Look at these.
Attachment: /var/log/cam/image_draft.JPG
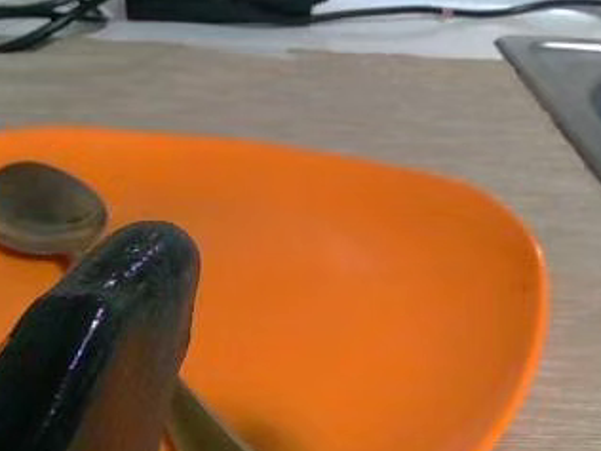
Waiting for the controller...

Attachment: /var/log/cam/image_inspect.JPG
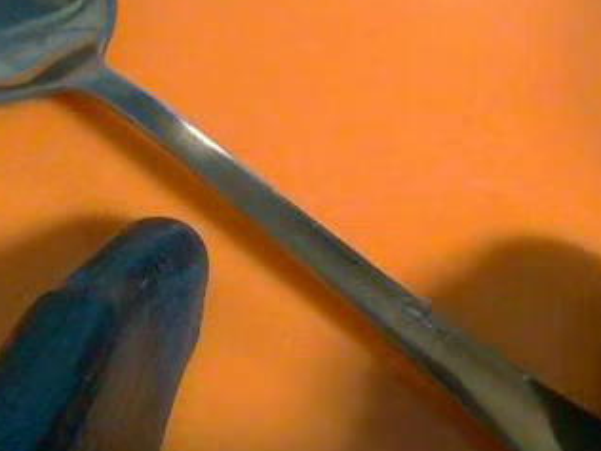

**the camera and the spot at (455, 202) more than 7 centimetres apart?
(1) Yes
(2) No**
1

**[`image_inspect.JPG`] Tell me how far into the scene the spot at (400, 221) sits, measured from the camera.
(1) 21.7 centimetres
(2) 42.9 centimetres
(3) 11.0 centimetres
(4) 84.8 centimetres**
3

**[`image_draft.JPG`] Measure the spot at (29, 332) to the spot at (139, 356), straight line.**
1.2 centimetres

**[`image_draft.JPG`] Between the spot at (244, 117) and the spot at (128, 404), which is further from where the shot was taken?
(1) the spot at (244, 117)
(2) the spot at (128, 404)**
1

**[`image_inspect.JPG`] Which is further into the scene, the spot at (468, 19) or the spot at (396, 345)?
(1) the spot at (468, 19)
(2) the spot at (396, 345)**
1

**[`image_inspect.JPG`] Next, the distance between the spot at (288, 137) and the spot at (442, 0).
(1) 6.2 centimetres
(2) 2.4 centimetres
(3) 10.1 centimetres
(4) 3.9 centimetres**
4

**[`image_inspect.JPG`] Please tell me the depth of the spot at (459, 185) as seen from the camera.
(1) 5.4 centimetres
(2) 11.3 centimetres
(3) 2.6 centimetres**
2

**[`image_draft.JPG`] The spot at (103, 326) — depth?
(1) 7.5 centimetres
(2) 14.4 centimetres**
1

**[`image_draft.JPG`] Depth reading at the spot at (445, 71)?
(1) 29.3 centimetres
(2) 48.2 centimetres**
2

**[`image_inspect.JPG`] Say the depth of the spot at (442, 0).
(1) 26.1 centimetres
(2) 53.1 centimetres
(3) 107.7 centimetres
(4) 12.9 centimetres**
4

